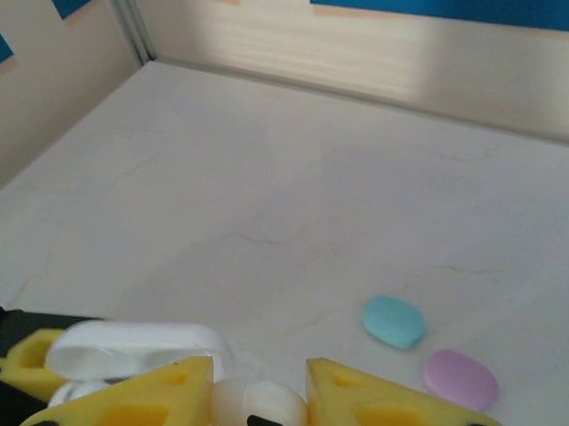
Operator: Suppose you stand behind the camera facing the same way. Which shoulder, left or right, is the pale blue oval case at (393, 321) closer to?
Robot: right
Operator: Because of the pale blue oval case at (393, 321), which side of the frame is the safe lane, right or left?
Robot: left
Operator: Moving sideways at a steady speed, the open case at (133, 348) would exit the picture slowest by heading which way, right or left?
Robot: right
